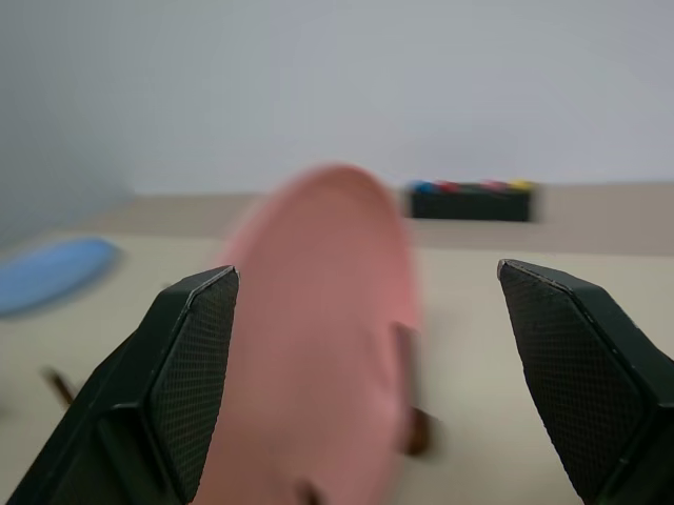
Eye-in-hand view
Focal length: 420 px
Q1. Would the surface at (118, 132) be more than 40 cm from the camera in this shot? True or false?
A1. True

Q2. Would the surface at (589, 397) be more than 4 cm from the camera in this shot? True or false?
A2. True

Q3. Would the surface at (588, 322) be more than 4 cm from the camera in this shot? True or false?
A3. True

